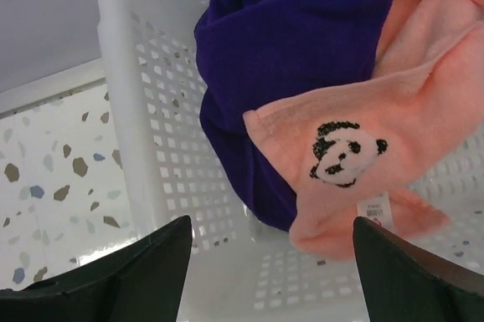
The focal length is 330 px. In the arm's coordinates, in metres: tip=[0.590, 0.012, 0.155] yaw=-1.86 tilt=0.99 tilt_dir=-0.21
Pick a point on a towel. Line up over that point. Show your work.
Towel: pixel (276, 38)
Where the gripper would land: (289, 223)
Error right in the picture: about -0.002 m
Error up in the picture: about 0.111 m
Picture right, in the arm's axes = (cos(yaw), sin(yaw)) = (cos(-1.86), sin(-1.86)) = (-0.285, -0.958)
Picture up, in the arm's axes = (-sin(yaw), cos(yaw)) = (0.958, -0.285)
Move = error right * picture right + error up * picture up = -0.002 * (-0.285, -0.958) + 0.111 * (0.958, -0.285) = (0.107, -0.030) m
Target = tip + move = (0.590, 0.012) + (0.107, -0.030) = (0.697, -0.018) m
Distance to move = sqrt(0.107^2 + (-0.030)^2) = 0.111 m
Lined up already (within 0.02 m)? 0.111 >= 0.02, so no
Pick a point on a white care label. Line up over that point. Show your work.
White care label: pixel (374, 209)
Where the gripper would land: (289, 223)
Error right in the picture: about 0.063 m
Error up in the picture: about 0.010 m
Picture right, in the arm's axes = (cos(yaw), sin(yaw)) = (cos(-1.86), sin(-1.86)) = (-0.285, -0.958)
Picture up, in the arm's axes = (-sin(yaw), cos(yaw)) = (0.958, -0.285)
Move = error right * picture right + error up * picture up = 0.063 * (-0.285, -0.958) + 0.010 * (0.958, -0.285) = (-0.008, -0.063) m
Target = tip + move = (0.590, 0.012) + (-0.008, -0.063) = (0.582, -0.051) m
Distance to move = sqrt((-0.008)^2 + (-0.063)^2) = 0.064 m
Lined up already (within 0.02 m)? 0.064 >= 0.02, so no
